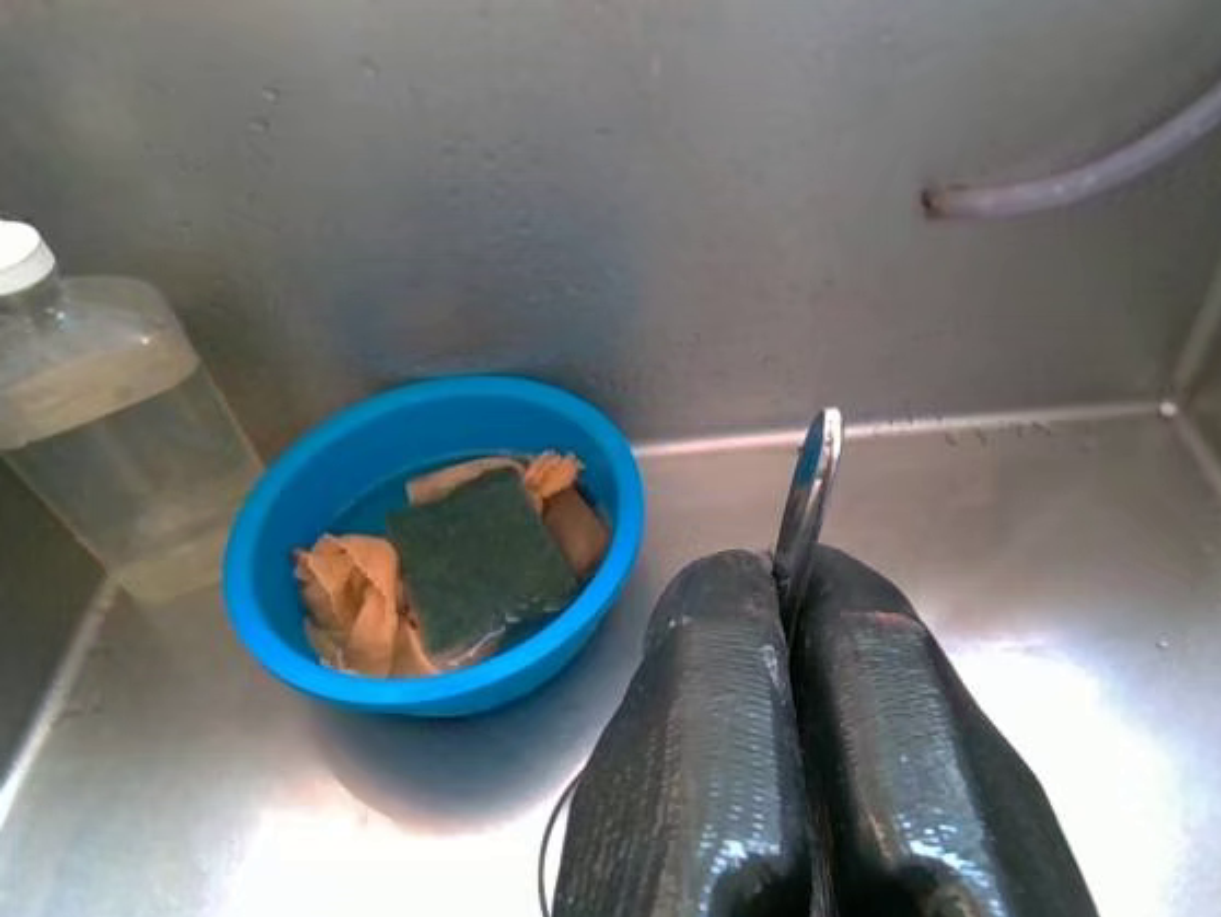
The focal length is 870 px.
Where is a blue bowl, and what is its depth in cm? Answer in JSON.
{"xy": [338, 480], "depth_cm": 38.4}
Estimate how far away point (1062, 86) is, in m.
0.316
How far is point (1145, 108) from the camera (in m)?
0.323
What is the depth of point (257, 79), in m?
0.295
